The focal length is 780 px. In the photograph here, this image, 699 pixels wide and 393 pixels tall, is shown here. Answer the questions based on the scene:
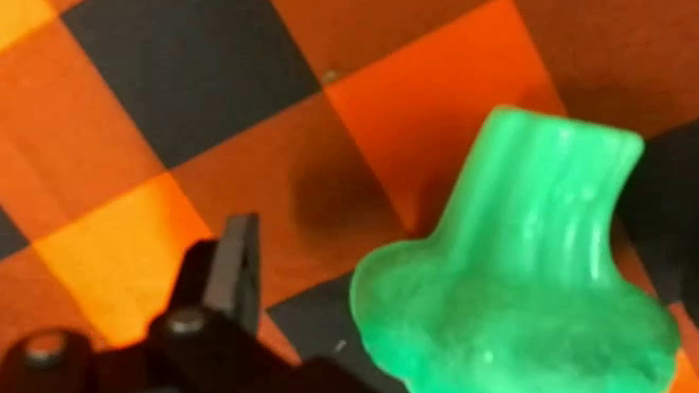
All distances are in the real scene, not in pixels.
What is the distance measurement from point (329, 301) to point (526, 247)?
6.2 centimetres

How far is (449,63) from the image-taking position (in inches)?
6.09

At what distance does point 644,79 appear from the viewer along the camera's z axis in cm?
15.3

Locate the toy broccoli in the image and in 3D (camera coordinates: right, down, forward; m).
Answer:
(523, 333), at (0.028, 0.022, 0.129)

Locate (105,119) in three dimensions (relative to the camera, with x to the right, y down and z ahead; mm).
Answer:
(-53, -17, 168)

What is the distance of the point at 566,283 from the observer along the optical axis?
0.135 metres

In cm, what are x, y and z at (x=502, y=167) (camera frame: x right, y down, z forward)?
(2.7, -0.5, 13.8)

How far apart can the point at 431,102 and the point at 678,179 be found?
0.175ft

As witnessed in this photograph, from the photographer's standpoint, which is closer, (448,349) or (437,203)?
(448,349)

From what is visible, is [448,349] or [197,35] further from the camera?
[197,35]

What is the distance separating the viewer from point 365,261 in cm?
15.1

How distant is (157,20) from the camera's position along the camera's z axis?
15.6 cm

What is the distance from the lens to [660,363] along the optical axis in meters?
0.135

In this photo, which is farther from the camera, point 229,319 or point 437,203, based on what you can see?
point 437,203

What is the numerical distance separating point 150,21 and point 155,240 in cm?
5.2

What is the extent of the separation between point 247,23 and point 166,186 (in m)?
0.043

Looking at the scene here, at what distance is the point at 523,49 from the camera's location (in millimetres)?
152

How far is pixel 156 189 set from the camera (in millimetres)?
175
